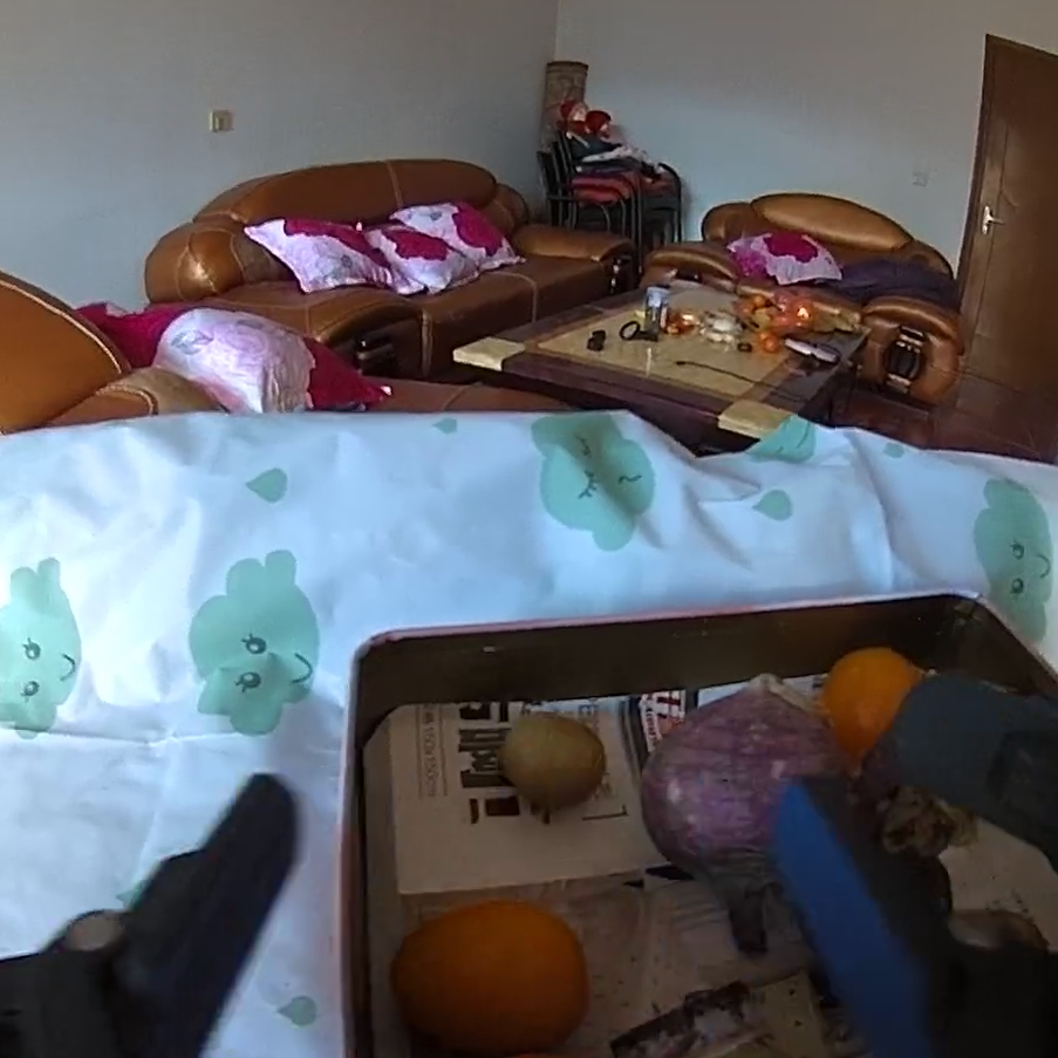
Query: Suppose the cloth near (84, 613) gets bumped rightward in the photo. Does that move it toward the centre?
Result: yes
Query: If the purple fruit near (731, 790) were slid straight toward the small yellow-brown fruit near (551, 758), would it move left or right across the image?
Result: left
